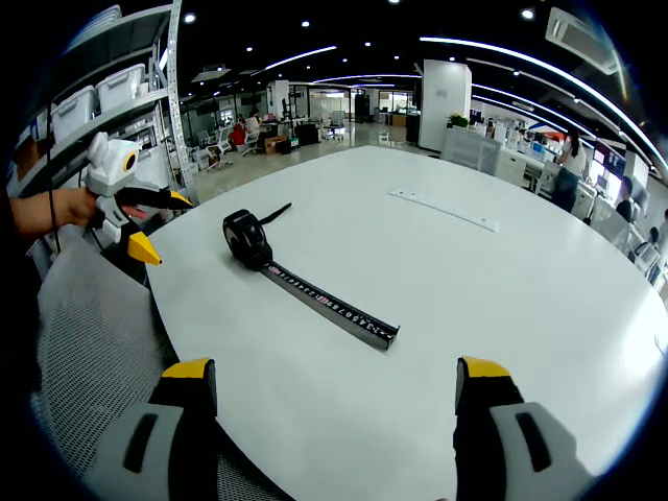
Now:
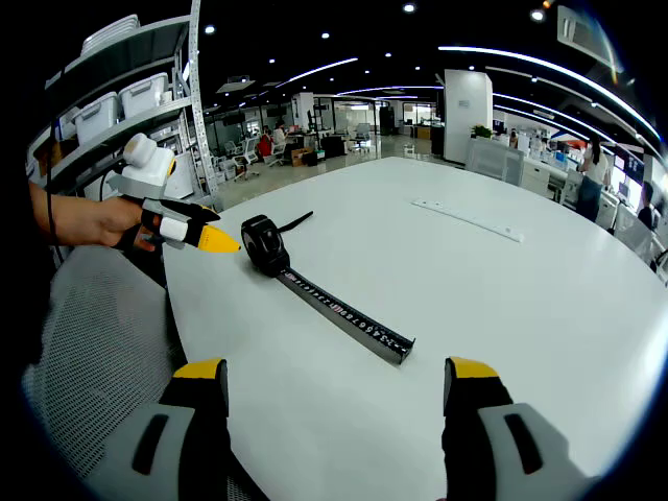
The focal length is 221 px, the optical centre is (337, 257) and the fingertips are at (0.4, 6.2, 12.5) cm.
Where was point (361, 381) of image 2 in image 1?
[351, 368]
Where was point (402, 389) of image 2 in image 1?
[388, 375]
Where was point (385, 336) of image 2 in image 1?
[371, 324]
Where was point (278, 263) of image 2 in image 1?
[261, 257]
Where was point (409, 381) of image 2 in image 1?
[395, 367]
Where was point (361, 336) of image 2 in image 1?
[348, 325]
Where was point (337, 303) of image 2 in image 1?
[322, 294]
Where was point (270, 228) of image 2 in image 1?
[253, 222]
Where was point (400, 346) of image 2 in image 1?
[385, 333]
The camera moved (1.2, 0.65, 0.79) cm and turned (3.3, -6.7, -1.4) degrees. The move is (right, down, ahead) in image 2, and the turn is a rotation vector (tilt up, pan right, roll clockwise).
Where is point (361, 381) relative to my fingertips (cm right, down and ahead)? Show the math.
In image 1: (351, 368)
Lens distortion: too large to triangulate
Estimated depth ≈ 19.3 cm
Right of the camera ≈ 2.4 cm
Down from the camera ≈ 12.2 cm
Offset = (right, down, depth) - fingertips = (2.4, 12.2, 19.3) - (0.4, 6.2, 12.5) = (2.0, 6.0, 6.8) cm
Is that point where the fingertips would close? no
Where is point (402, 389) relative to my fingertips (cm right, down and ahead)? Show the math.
In image 1: (388, 375)
Lens distortion: too large to triangulate
Estimated depth ≈ 18.0 cm
Right of the camera ≈ 6.3 cm
Down from the camera ≈ 12.8 cm
Offset = (right, down, depth) - fingertips = (6.3, 12.8, 18.0) - (0.4, 6.2, 12.5) = (5.9, 6.6, 5.5) cm
Is that point where the fingertips would close? no
